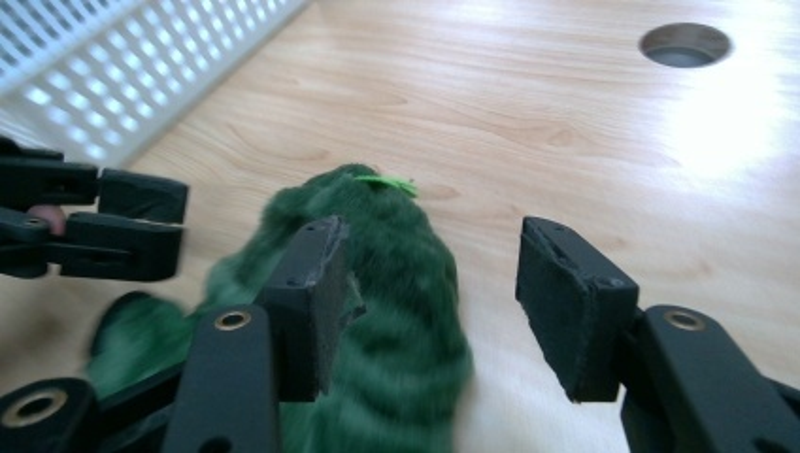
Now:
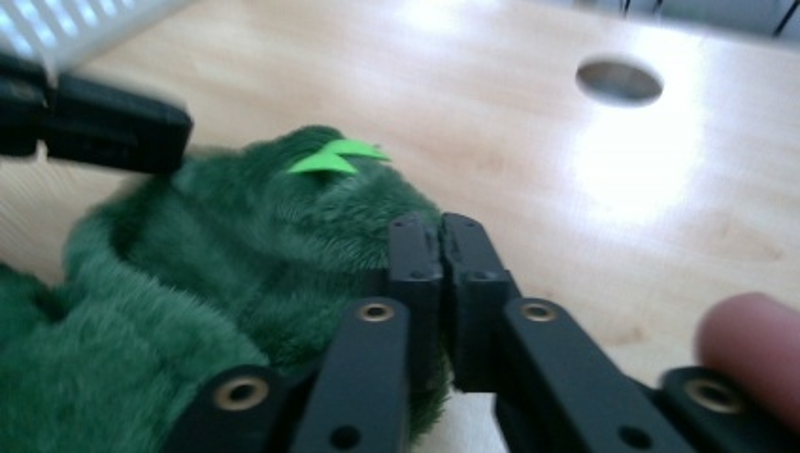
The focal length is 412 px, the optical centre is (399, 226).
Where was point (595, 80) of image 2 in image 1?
[660, 45]
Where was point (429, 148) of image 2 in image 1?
[504, 126]
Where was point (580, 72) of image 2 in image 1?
[644, 39]
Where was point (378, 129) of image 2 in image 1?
[457, 114]
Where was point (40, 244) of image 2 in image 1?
[209, 229]
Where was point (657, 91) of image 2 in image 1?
[728, 48]
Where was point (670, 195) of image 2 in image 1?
[741, 144]
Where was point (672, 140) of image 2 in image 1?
[743, 92]
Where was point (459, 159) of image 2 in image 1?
[532, 133]
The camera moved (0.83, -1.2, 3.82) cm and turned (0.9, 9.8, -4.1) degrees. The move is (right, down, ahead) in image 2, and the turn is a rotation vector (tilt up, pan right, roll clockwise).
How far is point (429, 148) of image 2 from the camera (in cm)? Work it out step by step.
In image 1: (504, 126)
Lens distortion: small
Without the rotation = (504, 126) rotated by (-0.9, -9.8, 4.1) degrees = (438, 141)
Parallax in x = 438 - 429 = 9 px, too small to triangulate
Estimated depth ~ 21.5 cm
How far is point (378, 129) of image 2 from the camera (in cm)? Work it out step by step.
In image 1: (457, 114)
Lens distortion: small
Without the rotation = (457, 114) rotated by (-0.9, -9.8, 4.1) degrees = (394, 124)
Parallax in x = 394 - 378 = 16 px
Pixels from centre = 394 - 399 = -5 px
Depth = (focal length * move right - pixels from centre * move ahead) / parallax = (412 * 0.83 - (-5) * 3.82) / 16 = (341.96 - (-19.1)) / 16 = 361.06 / 16 = 22.6 cm
